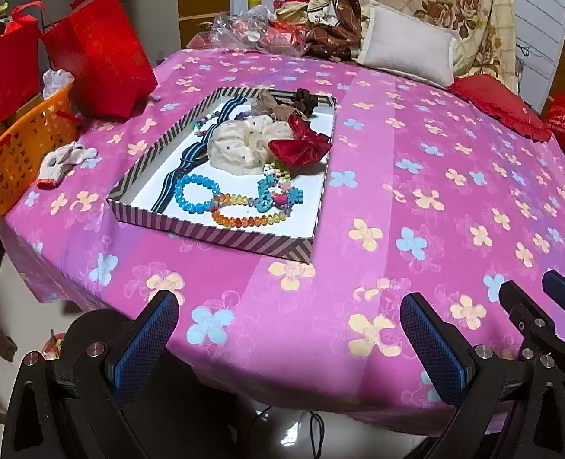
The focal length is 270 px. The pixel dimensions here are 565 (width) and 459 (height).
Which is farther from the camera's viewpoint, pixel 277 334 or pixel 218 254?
pixel 218 254

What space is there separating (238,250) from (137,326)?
0.562 feet

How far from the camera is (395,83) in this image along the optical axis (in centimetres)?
65.0

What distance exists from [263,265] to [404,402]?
17.5 centimetres

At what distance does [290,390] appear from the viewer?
0.180 metres

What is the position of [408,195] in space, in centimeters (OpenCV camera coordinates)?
(16.3, -4.4, 31.5)

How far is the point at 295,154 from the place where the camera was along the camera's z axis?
0.307 metres

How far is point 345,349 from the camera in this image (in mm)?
193

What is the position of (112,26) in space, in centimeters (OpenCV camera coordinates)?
(-30.9, -35.9, 29.5)

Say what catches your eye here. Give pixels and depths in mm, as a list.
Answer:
- striped tray (224, 238): 238 mm

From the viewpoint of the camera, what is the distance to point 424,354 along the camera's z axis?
0.275 feet

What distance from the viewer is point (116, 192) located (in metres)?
0.259

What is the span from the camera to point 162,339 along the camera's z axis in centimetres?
9.4

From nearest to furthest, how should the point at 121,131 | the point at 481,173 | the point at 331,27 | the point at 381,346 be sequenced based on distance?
the point at 381,346 < the point at 481,173 < the point at 121,131 < the point at 331,27

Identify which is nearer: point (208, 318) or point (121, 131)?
point (208, 318)

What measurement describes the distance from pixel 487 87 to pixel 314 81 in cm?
65.7

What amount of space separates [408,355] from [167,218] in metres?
0.249

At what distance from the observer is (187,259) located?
9.59 inches
